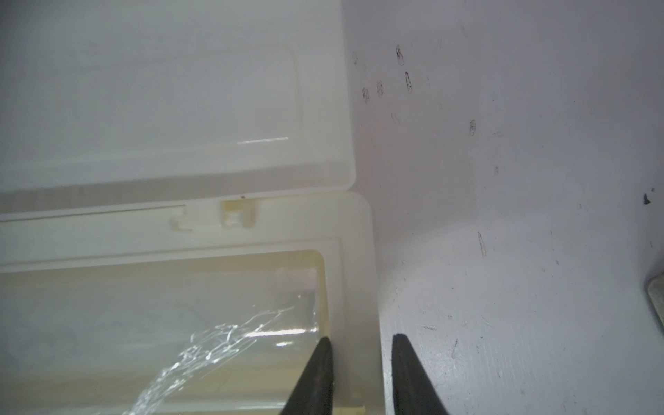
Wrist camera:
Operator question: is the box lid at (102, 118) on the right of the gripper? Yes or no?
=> No
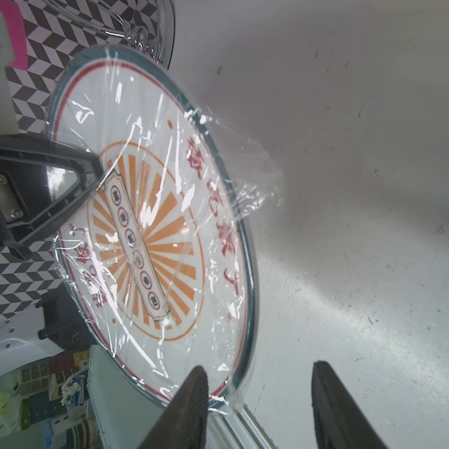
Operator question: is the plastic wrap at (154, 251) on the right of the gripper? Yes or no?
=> No
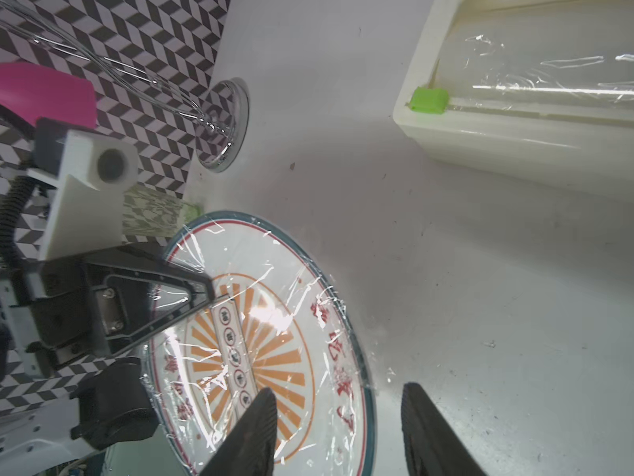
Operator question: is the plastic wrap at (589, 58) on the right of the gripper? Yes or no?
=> Yes
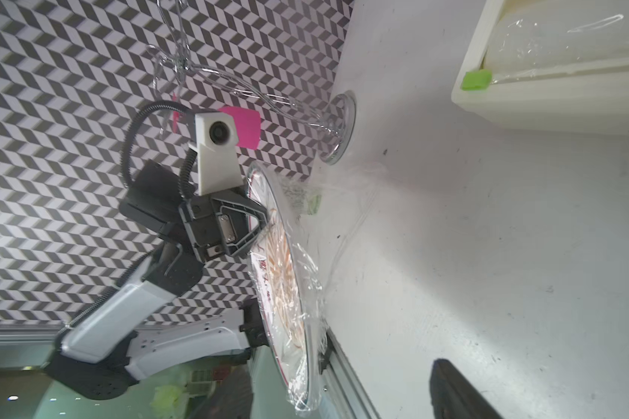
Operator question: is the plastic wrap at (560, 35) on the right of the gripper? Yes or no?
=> Yes
